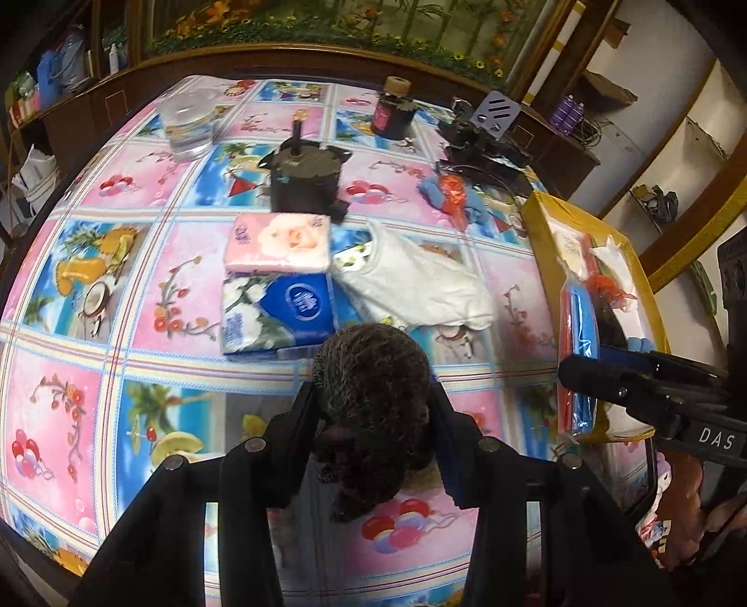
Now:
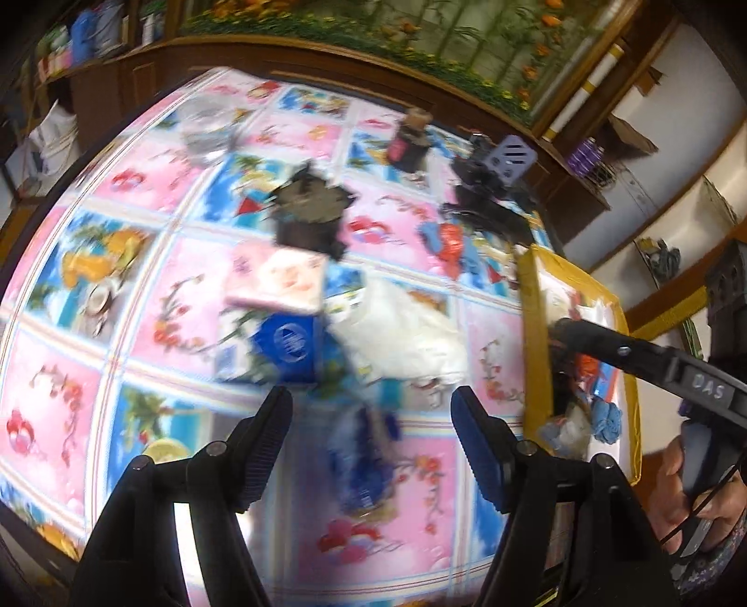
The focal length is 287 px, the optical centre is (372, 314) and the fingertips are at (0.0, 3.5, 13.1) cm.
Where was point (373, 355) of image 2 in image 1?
[393, 303]
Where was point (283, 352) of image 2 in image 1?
[294, 313]
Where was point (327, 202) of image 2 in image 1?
[323, 161]
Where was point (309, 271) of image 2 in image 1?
[313, 230]
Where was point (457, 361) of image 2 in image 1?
[484, 303]
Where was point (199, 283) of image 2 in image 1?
[197, 264]
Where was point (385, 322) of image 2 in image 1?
[401, 269]
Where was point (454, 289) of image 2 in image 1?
[464, 239]
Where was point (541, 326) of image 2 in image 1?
[558, 268]
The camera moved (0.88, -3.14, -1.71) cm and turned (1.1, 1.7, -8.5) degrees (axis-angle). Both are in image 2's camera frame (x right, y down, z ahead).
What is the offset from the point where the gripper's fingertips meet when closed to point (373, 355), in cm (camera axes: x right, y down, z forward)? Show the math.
In image 1: (393, 303)
Lens distortion: small
With the camera's turn undone = (393, 303) rotated by (-1.1, -1.7, 8.5) degrees = (385, 311)
Shift in y = 311 - 355 = -44 px
Pixels from centre = 311 - 314 = -3 px
Depth = (focal length · move down - pixels from centre · move ahead) / shift = (287 · (-3.14) - (-3) · (-1.71)) / (-44) = (-901.18 - 5.13) / (-44) = -906.31 / (-44) = 20.6 cm
Right of the camera = (x - centre x) · depth / focal length = (373 - 372) · 20.6 / 287 = 0.1 cm
Down from the camera = (y - centre y) · depth / focal length = (355 - 314) · 20.6 / 287 = 2.9 cm
Offset = (right, down, depth) - fingertips = (0.1, 2.9, 20.6) - (0.0, 3.5, 13.1) = (0.1, -0.6, 7.5) cm
Between the fingers? no
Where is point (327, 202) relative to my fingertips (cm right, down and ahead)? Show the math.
In image 1: (323, 161)
Lens distortion: too large to triangulate
Depth ≈ 22.4 cm
Right of the camera ≈ -3.7 cm
Down from the camera ≈ -9.2 cm
Offset = (right, down, depth) - fingertips = (-3.7, -9.2, 22.4) - (0.0, 3.5, 13.1) = (-3.7, -12.7, 9.3) cm
Between the fingers? no
